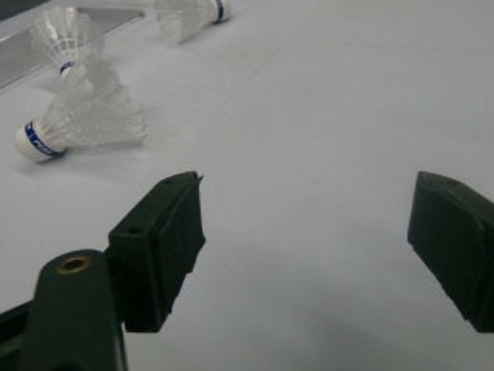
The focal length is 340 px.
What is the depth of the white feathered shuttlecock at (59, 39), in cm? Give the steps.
True span ~ 5.7 cm
Edge pixels: (37, 53), (91, 21)
Span in the image = sqrt((91 - 37)**2 + (53 - 21)**2) = 63 px
Depth = focal length * true span / span in the image = 340 * 5.7 / 63 = 30.8 cm
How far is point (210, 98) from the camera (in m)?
0.263
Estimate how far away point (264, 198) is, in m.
0.178
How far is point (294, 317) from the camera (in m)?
0.130
